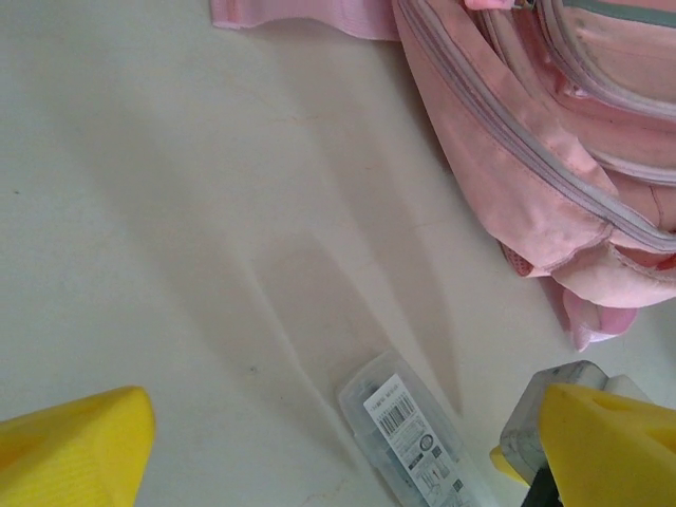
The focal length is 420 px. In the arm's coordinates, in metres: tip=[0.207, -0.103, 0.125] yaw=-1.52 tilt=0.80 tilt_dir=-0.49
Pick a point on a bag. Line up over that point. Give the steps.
Bag: pixel (550, 99)
Going straight down, the gripper lands at: (231, 377)
Offset right in the picture: about 0.158 m
Offset up in the picture: about 0.148 m
Picture right, in the arm's axes = (cos(yaw), sin(yaw)) = (cos(-1.52), sin(-1.52)) = (0.051, -0.999)
Picture up, in the arm's axes = (-sin(yaw), cos(yaw)) = (0.999, 0.051)
Move = offset right * picture right + offset up * picture up = 0.158 * (0.051, -0.999) + 0.148 * (0.999, 0.051) = (0.156, -0.150) m
New position = tip + move = (0.207, -0.103) + (0.156, -0.150) = (0.363, -0.253) m
Distance to move = sqrt(0.156^2 + (-0.150)^2) = 0.216 m
Already lined up (within 0.02 m)? 0.216 >= 0.02, so no
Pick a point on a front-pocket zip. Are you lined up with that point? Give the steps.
Front-pocket zip: pixel (454, 68)
Going straight down, the gripper lands at: (231, 377)
Offset right in the picture: about 0.103 m
Offset up in the picture: about 0.161 m
Picture right, in the arm's axes = (cos(yaw), sin(yaw)) = (cos(-1.52), sin(-1.52)) = (0.051, -0.999)
Picture up, in the arm's axes = (-sin(yaw), cos(yaw)) = (0.999, 0.051)
Move = offset right * picture right + offset up * picture up = 0.103 * (0.051, -0.999) + 0.161 * (0.999, 0.051) = (0.166, -0.095) m
New position = tip + move = (0.207, -0.103) + (0.166, -0.095) = (0.373, -0.198) m
Distance to move = sqrt(0.166^2 + (-0.095)^2) = 0.191 m
Lined up (within 0.02 m)? 0.191 >= 0.02, so no
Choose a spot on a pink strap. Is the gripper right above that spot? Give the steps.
Pink strap: pixel (360, 18)
Going straight down, the gripper lands at: (231, 377)
Offset right in the picture: about 0.066 m
Offset up in the picture: about 0.208 m
Picture right, in the arm's axes = (cos(yaw), sin(yaw)) = (cos(-1.52), sin(-1.52)) = (0.051, -0.999)
Picture up, in the arm's axes = (-sin(yaw), cos(yaw)) = (0.999, 0.051)
Move = offset right * picture right + offset up * picture up = 0.066 * (0.051, -0.999) + 0.208 * (0.999, 0.051) = (0.211, -0.055) m
New position = tip + move = (0.207, -0.103) + (0.211, -0.055) = (0.418, -0.158) m
Distance to move = sqrt(0.211^2 + (-0.055)^2) = 0.218 m
Lined up (within 0.02 m)? 0.218 >= 0.02, so no
